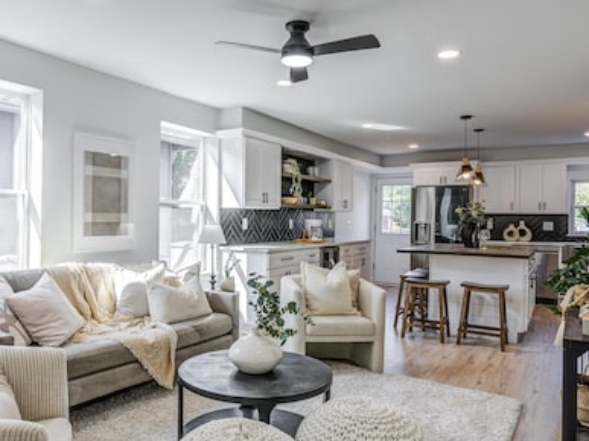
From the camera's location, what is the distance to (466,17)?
3.34m

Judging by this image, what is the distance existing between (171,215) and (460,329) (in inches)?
126

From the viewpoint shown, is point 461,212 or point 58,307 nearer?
point 58,307

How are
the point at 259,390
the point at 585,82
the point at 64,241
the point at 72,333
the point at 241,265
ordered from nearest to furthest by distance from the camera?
the point at 259,390, the point at 72,333, the point at 64,241, the point at 585,82, the point at 241,265

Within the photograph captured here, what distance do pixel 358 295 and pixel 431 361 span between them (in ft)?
2.92

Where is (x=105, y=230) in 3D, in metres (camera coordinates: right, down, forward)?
(-1.68, 0.09, 4.47)

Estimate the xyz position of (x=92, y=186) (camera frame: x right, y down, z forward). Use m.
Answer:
(-1.76, -0.30, 4.33)

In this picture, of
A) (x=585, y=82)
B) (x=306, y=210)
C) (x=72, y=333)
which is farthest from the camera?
(x=306, y=210)

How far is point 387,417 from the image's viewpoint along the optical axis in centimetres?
225

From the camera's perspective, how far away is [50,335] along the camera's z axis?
3116 mm

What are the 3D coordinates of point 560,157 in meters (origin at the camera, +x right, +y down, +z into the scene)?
(4.05, -0.97, 8.41)

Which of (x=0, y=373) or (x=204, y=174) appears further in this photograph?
(x=204, y=174)

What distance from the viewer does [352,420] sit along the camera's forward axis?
2.22 meters

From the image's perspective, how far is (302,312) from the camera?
416 cm

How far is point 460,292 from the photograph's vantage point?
18.8ft

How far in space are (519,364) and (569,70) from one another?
251cm

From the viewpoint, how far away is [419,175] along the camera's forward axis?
9.15m

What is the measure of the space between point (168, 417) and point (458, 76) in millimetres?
3651

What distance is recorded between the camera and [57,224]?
4.05 metres

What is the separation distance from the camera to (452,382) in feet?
13.4

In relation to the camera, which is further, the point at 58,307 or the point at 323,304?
the point at 323,304

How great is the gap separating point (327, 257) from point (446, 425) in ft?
13.9

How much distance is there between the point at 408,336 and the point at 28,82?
170 inches
